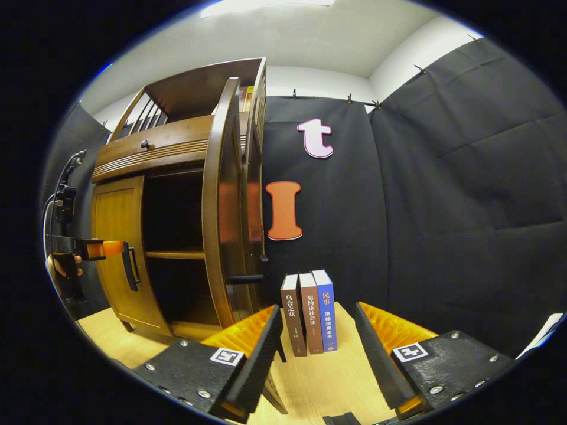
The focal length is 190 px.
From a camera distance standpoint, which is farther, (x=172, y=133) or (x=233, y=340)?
(x=172, y=133)

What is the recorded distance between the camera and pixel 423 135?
2.243ft

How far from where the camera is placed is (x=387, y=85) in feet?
4.845

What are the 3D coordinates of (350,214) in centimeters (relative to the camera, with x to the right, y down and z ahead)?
(35.5, 1.2, 95.9)

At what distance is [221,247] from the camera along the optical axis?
0.787 feet

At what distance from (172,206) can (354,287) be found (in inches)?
40.79

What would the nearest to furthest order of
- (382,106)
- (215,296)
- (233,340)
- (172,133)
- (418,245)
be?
(233,340), (215,296), (172,133), (418,245), (382,106)

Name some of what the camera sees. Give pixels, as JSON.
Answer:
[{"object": "wooden floor board", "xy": [319, 383]}]

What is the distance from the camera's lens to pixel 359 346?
42.0 centimetres

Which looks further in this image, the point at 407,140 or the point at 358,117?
the point at 358,117

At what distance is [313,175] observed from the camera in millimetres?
1004

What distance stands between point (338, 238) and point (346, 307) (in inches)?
17.73

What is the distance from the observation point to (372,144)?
39.72 inches

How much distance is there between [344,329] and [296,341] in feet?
0.815

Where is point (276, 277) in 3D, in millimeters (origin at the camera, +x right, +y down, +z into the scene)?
(-45, 387, 952)

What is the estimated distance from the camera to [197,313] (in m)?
0.607

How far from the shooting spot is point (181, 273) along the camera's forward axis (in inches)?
32.23

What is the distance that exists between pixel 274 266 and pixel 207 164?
824 mm
